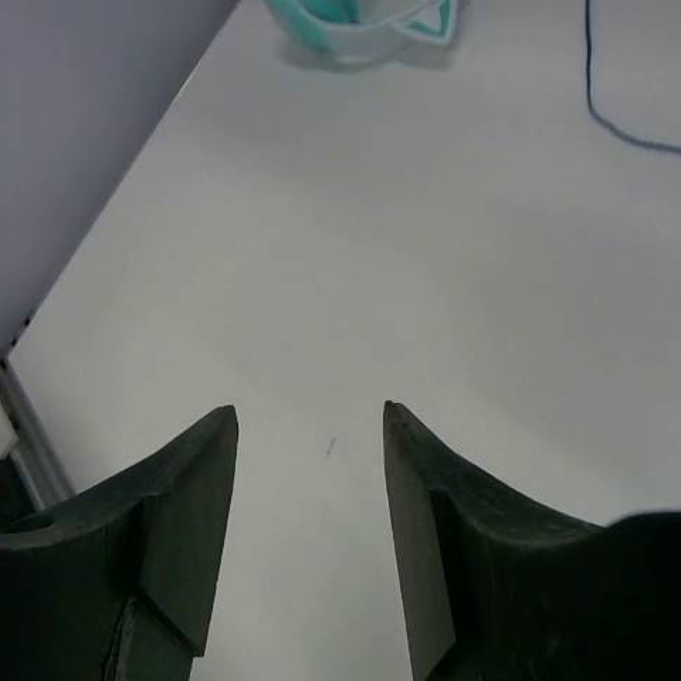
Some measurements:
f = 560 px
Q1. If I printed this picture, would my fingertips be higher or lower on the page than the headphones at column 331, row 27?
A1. Lower

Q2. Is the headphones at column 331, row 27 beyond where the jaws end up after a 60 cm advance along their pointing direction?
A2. No

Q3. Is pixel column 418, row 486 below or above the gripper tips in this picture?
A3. Below

